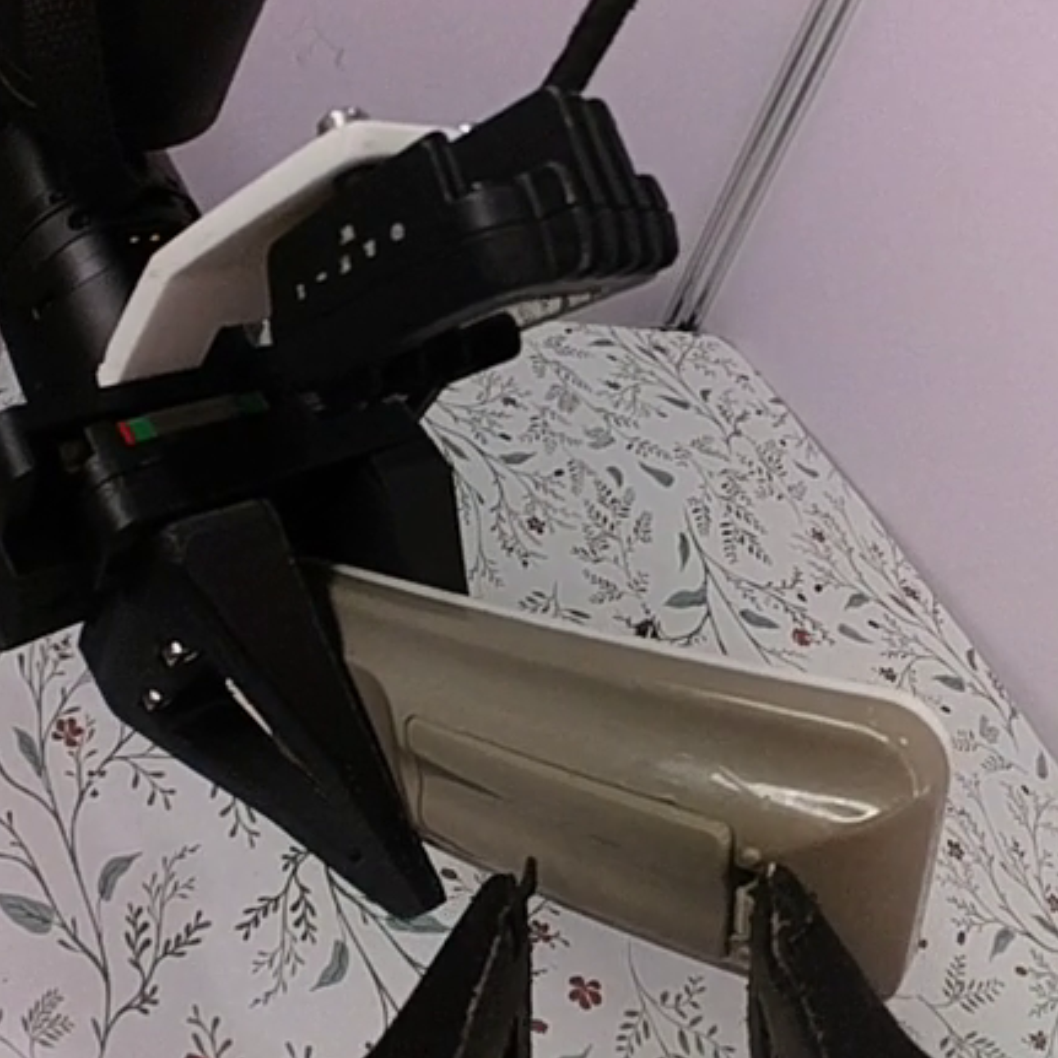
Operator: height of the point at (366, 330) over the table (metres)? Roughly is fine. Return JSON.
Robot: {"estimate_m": 0.32}
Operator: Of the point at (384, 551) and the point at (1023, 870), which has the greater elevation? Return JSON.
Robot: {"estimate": "point at (384, 551)"}
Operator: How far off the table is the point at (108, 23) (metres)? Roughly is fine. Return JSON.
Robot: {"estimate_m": 0.33}
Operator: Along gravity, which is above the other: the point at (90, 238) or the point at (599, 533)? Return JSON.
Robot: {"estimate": "point at (90, 238)"}
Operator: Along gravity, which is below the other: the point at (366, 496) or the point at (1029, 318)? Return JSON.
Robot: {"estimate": "point at (1029, 318)"}
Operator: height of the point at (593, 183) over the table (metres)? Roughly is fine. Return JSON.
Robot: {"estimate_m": 0.34}
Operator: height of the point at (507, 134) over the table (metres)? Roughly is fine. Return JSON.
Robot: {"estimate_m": 0.34}
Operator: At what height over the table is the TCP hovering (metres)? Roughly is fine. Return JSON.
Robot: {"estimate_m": 0.28}
